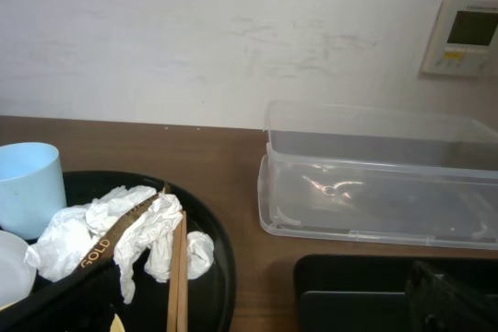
Seen from the wrist camera, the light-blue cup is offset from the fingertips by two hundred thirty-nine millimetres to the left.
The separation between the fingertips and the plate located at (2, 276) measures three hundred three millimetres.
Distance from the fingertips to the chopstick located at (178, 276): one hundred ninety-nine millimetres.
Along the tool axis, the light-blue cup sits beyond the tool tip by one hundred sixty-eight millimetres.
